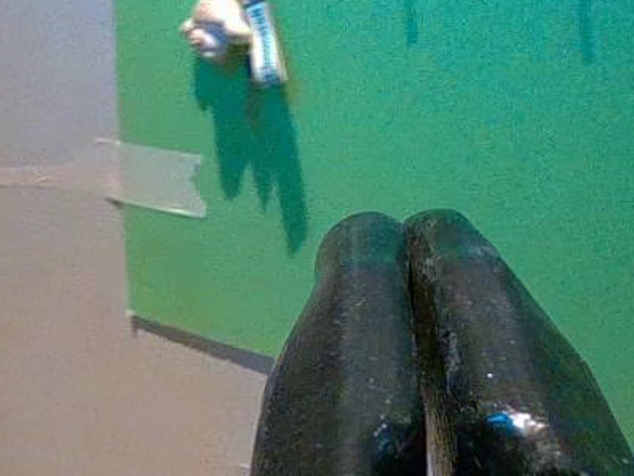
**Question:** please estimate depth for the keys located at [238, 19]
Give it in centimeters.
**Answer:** Its depth is about 33.2 cm.

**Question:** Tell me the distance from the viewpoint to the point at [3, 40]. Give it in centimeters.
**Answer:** About 43.4 cm.

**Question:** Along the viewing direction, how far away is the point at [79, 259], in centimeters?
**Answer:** That's 46.3 cm.

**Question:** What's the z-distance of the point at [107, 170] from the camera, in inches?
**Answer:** 16.8 in, roughly.

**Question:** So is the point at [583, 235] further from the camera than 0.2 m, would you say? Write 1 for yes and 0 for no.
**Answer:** 1

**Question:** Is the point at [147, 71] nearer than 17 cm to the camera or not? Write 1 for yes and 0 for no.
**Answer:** 0

